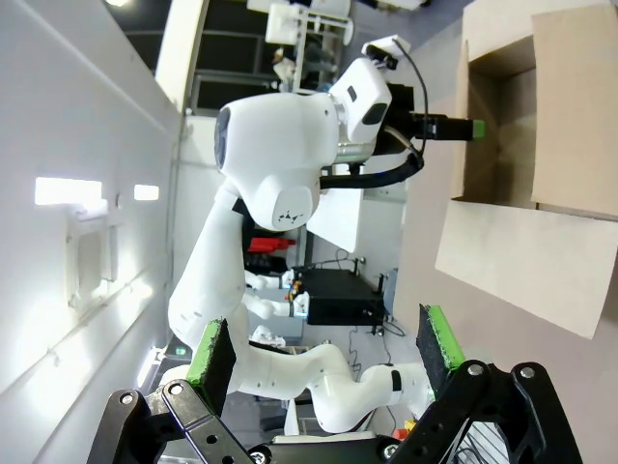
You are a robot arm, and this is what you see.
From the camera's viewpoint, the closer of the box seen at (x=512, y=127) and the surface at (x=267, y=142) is the surface at (x=267, y=142).
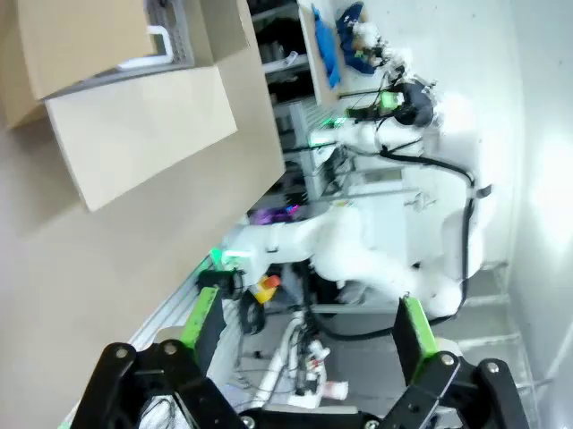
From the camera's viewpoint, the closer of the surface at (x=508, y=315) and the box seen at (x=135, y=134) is the box seen at (x=135, y=134).
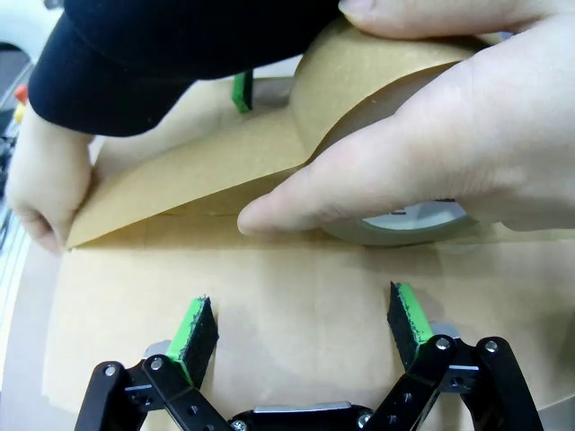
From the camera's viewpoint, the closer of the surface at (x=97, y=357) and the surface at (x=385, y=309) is the surface at (x=385, y=309).
